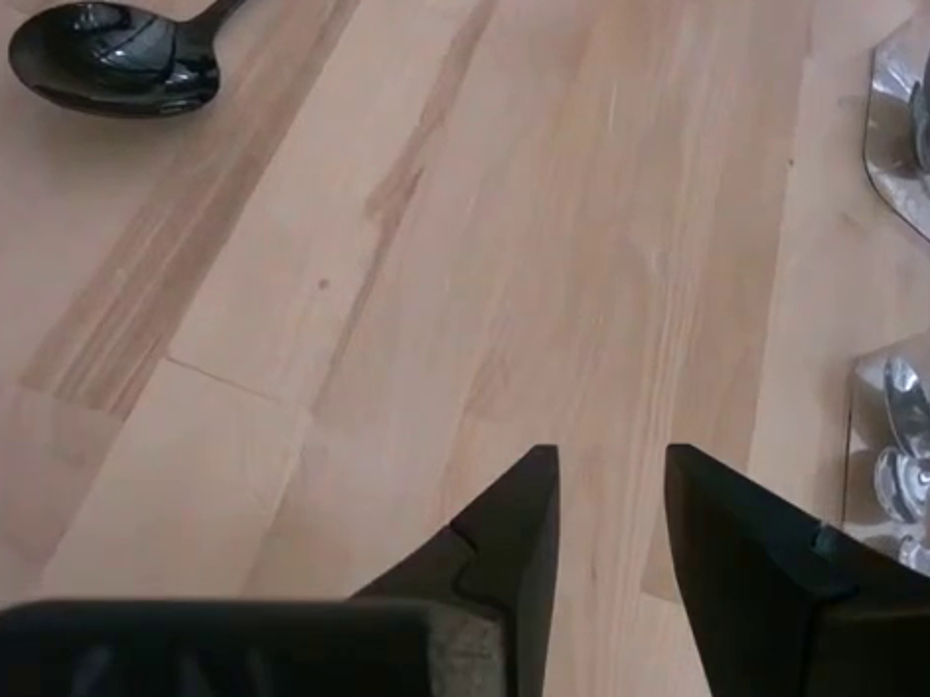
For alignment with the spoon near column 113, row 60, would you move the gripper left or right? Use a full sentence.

The side of the gripper that the spoon near column 113, row 60 is on is the left.

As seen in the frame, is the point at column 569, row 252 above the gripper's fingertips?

Yes.

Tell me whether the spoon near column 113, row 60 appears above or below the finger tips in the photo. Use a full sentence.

The spoon near column 113, row 60 appears above the finger tips in the photo.

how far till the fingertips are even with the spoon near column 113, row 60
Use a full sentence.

Measured along the approach axis, the fingertips are short of the spoon near column 113, row 60 by 9.5 centimetres.

